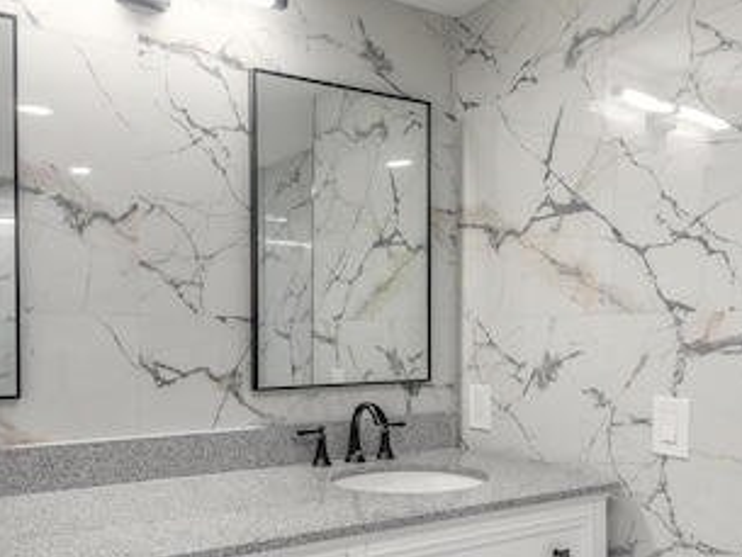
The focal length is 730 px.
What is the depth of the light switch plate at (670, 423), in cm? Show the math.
Edges: (670, 396), (669, 457)
Physical size ≈ 14.8 cm
Size in pixels = √((670 − 669)² + (457 − 396)²) = 61 px
Depth = focal length × physical size / size in pixels = 730 × 14.8 / 61 = 177.1 cm
